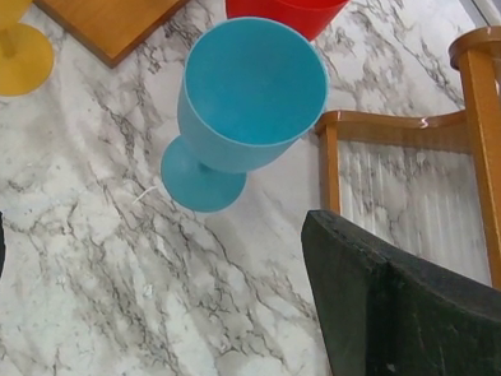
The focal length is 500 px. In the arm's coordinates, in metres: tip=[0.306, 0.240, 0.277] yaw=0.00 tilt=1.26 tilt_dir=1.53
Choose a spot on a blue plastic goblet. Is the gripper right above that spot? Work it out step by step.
Blue plastic goblet: at (255, 78)
Spot straight below the gripper: (118, 304)
Gap right in the picture ≈ 0.080 m
Gap up in the picture ≈ 0.132 m
Picture right, in the arm's axes = (cos(yaw), sin(yaw)) = (cos(0.00), sin(0.00)) = (1.000, 0.000)
Picture up, in the arm's axes = (-sin(yaw), cos(yaw)) = (0.000, 1.000)
Move = gap right × picture right + gap up × picture up = 0.080 × (1.000, 0.000) + 0.132 × (0.000, 1.000) = (0.080, 0.132) m
New position = tip + move = (0.306, 0.240) + (0.080, 0.132) = (0.386, 0.372) m
Length of the move = √(0.080² + 0.132²) = 0.154 m
Lined up (within 0.02 m)? 0.154 ≥ 0.02, so no
